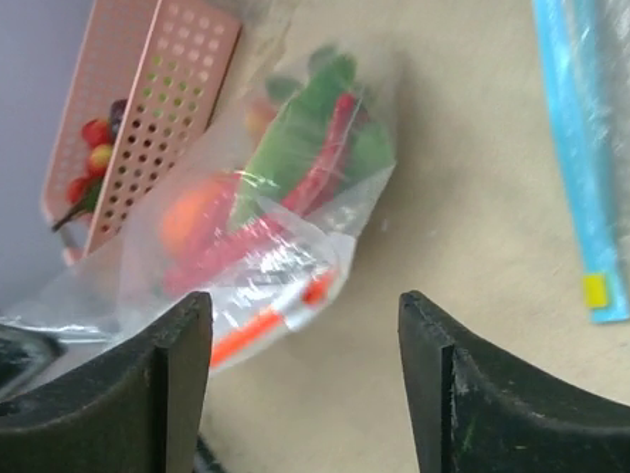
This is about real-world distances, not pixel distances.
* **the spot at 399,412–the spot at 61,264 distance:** 0.595 metres
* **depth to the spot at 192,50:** 0.493 metres
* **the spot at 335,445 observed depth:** 0.352 metres
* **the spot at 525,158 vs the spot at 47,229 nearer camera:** The spot at 525,158
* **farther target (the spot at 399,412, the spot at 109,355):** The spot at 399,412
